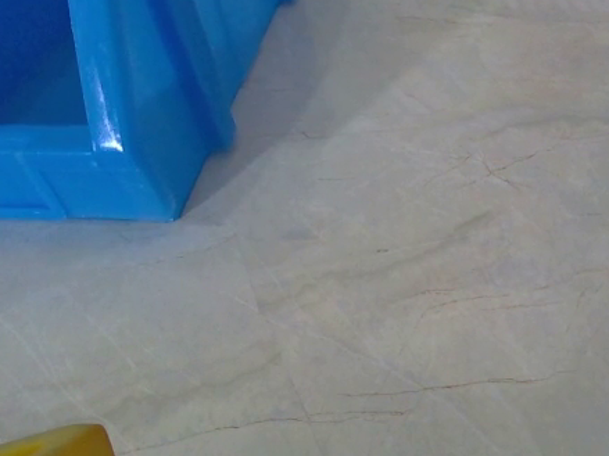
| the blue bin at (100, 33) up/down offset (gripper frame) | 6 cm up. |
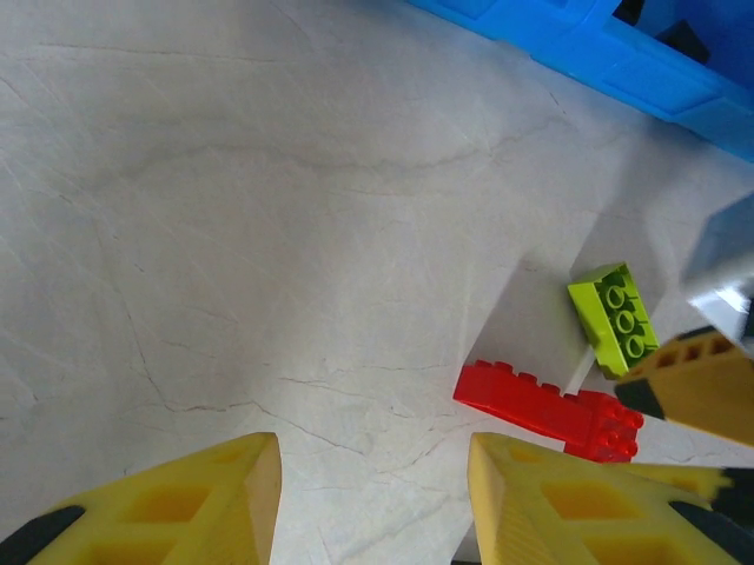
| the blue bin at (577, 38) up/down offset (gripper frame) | 8 cm up. |
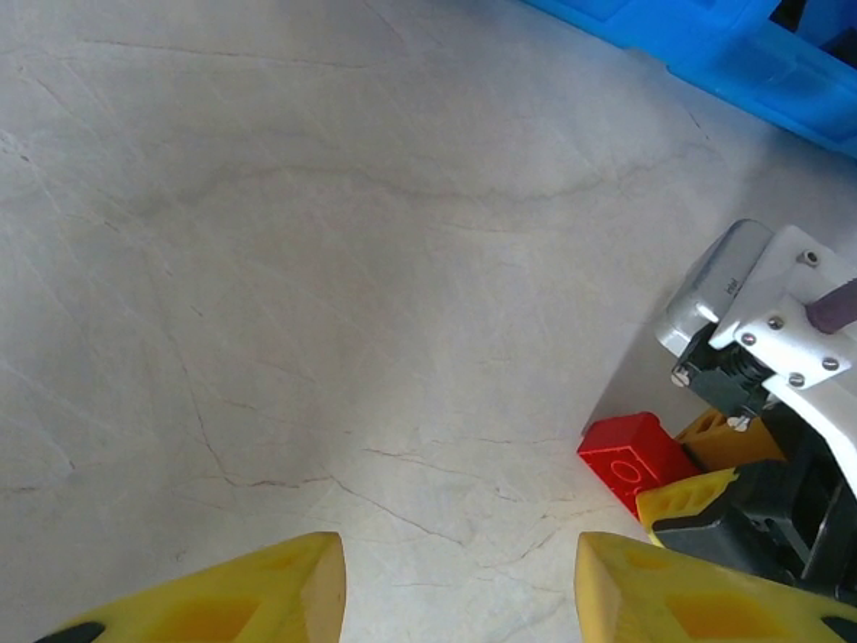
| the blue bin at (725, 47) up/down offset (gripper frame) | 8 cm up. |
